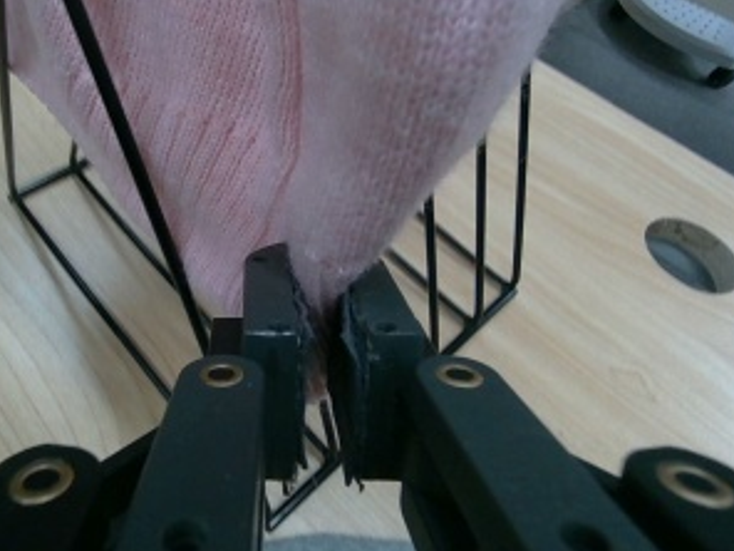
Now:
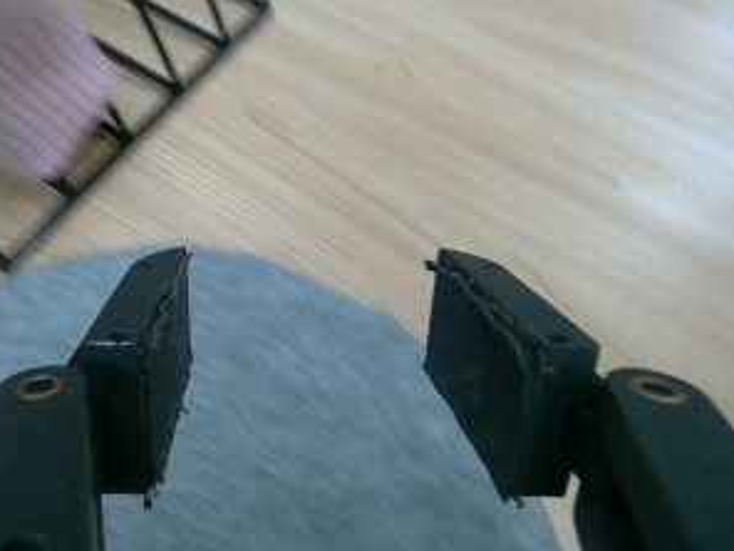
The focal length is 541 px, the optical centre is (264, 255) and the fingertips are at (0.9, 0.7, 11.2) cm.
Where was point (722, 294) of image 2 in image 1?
out of view
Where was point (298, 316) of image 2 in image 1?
out of view
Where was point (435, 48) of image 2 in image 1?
[670, 363]
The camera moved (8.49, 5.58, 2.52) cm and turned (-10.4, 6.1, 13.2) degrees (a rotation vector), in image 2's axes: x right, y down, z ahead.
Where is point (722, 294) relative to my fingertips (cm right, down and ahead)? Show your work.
Same point in image 1: out of view, so can't triangulate
Depth ≈ 20.0 cm
Right of the camera ≈ 17.2 cm
Down from the camera ≈ 1.5 cm
From the fingertips = (right, down, depth) - fingertips = (17.2, 1.5, 20.0) - (0.9, 0.7, 11.2) = (16.3, 0.8, 8.8) cm
Between the fingers? no
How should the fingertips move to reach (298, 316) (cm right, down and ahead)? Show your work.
Same point in image 1: out of view, so can't triangulate
Depth ≈ 17.4 cm
Right of the camera = (x - centre x) · depth / focal length = (298 - 264) · 17.4 / 541 = 1.1 cm
Down from the camera = (y - centre y) · depth / focal length = (316 - 255) · 17.4 / 541 = 2.0 cm
From the fingertips = (right, down, depth) - fingertips = (1.1, 2.0, 17.4) - (0.9, 0.7, 11.2) = (0.2, 1.3, 6.2) cm
Between the fingers? no
